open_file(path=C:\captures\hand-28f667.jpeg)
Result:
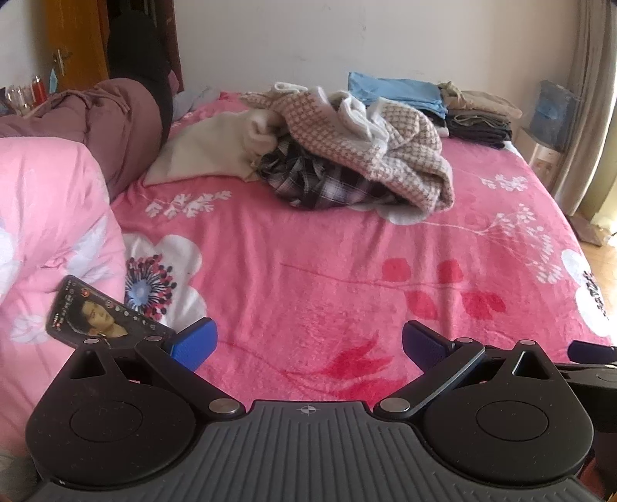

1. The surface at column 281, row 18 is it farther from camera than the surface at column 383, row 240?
yep
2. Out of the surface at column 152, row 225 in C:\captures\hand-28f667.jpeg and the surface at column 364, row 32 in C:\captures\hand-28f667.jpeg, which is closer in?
the surface at column 152, row 225 in C:\captures\hand-28f667.jpeg
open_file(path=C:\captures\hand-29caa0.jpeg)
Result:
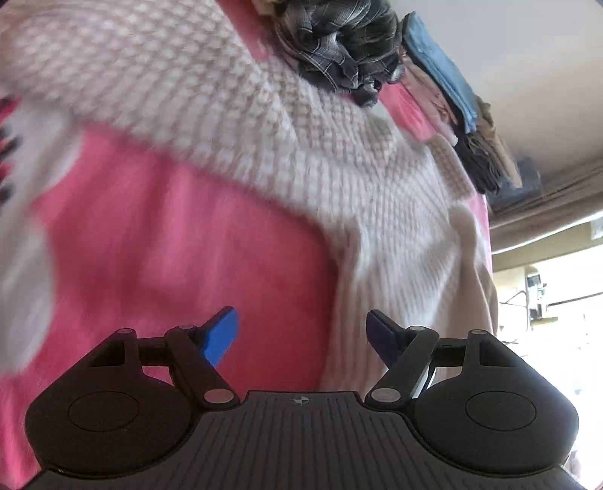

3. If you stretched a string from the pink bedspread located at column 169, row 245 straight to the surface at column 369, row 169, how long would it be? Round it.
around 0.20 metres
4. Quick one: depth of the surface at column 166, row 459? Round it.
around 0.04 metres
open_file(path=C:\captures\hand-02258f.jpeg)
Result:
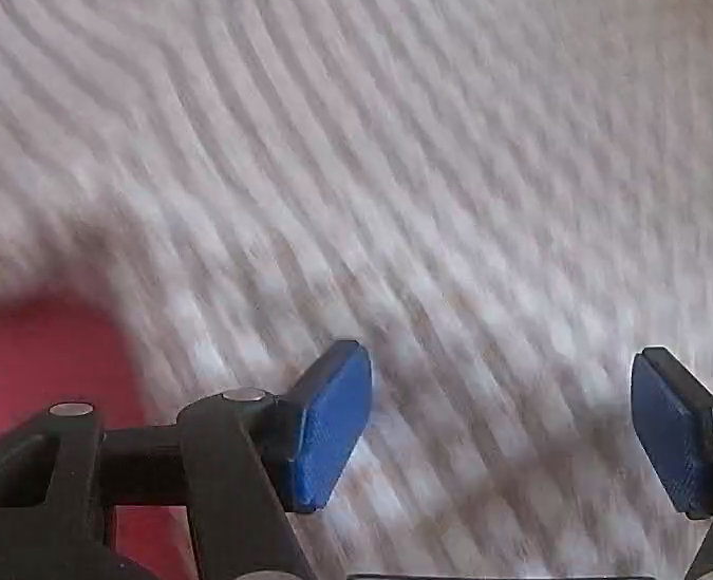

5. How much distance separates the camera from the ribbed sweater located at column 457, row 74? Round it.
around 0.22 metres
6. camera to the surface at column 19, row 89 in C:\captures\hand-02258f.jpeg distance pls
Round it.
around 0.22 metres
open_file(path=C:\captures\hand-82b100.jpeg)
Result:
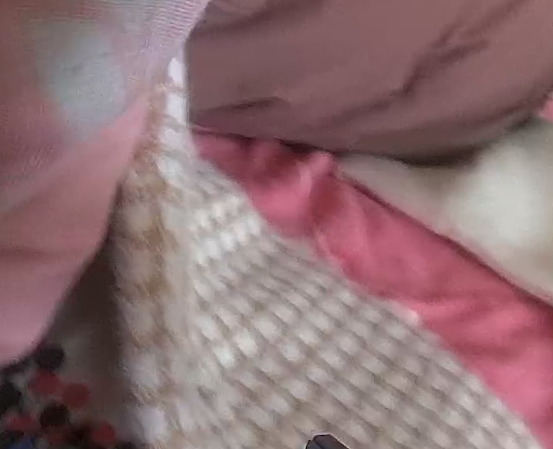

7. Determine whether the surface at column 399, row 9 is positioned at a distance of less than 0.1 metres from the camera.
nope
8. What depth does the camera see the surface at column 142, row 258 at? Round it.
around 0.17 metres
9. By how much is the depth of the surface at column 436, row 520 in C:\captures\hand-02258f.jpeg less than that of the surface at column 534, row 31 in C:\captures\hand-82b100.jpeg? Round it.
0.14 metres
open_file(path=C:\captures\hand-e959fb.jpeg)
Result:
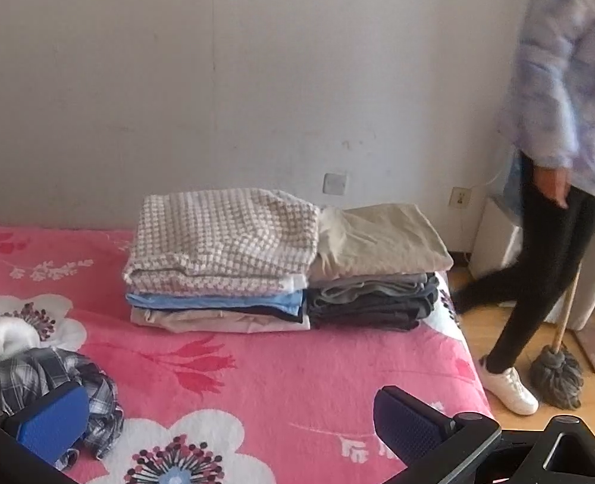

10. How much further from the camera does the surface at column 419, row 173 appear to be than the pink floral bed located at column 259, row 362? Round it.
around 0.93 metres
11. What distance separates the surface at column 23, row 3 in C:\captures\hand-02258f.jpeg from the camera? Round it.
around 0.25 metres
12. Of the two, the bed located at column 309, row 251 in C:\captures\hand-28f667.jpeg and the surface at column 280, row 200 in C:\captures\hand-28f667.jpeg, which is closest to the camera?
the bed located at column 309, row 251 in C:\captures\hand-28f667.jpeg
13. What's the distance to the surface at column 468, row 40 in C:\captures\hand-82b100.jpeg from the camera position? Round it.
around 0.27 metres
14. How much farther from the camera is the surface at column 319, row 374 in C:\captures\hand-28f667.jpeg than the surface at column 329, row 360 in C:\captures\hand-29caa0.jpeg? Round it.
0.10 metres
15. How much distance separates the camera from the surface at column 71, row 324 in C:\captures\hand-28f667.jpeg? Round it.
around 0.21 metres
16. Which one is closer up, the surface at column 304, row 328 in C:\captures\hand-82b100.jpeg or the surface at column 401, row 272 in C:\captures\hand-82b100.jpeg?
the surface at column 304, row 328 in C:\captures\hand-82b100.jpeg
